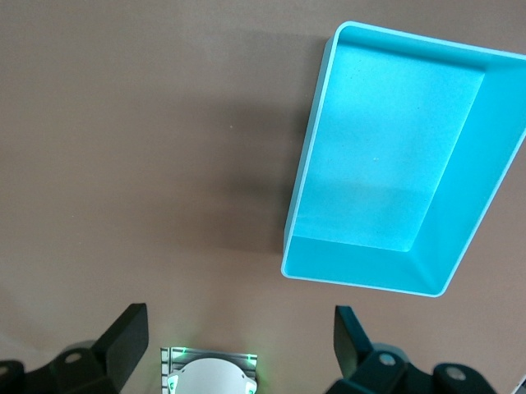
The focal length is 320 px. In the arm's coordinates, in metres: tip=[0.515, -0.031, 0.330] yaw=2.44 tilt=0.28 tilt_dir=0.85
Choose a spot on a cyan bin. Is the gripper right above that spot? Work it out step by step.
Cyan bin: at (460, 172)
Where the gripper would land: (256, 151)
Error right in the picture ≈ 0.290 m
Error up in the picture ≈ -0.022 m
Picture right, in the arm's axes = (cos(yaw), sin(yaw)) = (cos(2.44), sin(2.44)) = (-0.764, 0.645)
Picture up, in the arm's axes = (-sin(yaw), cos(yaw)) = (-0.645, -0.764)
Move = error right × picture right + error up × picture up = 0.290 × (-0.764, 0.645) + (-0.022) × (-0.645, -0.764) = (-0.207, 0.204) m
New position = tip + move = (0.515, -0.031) + (-0.207, 0.204) = (0.308, 0.173) m
Distance to move = √((-0.207)² + 0.204²) = 0.291 m
Lined up (within 0.02 m)? 0.291 ≥ 0.02, so no
